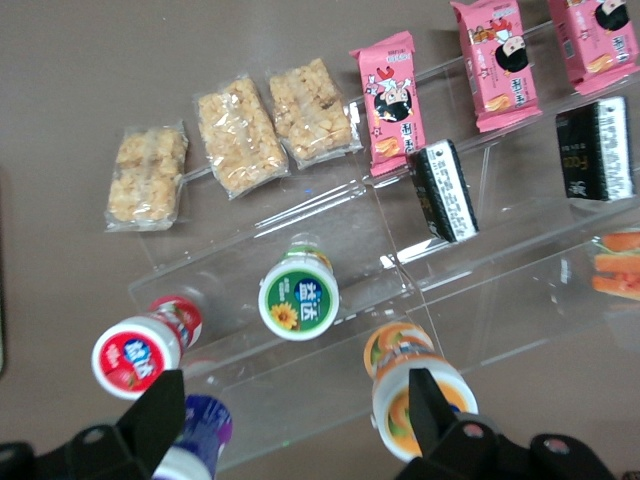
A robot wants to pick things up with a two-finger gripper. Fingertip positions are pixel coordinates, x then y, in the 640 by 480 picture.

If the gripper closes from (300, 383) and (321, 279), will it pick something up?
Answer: No

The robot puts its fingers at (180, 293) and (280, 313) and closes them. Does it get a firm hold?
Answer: No

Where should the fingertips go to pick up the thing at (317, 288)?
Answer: [[251, 278], [350, 301]]

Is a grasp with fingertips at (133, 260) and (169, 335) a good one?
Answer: No

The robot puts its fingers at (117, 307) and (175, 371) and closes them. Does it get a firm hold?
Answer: Yes

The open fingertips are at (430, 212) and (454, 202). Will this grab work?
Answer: No

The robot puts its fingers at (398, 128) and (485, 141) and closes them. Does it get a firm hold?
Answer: No

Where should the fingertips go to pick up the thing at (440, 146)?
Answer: [[407, 202], [467, 182]]

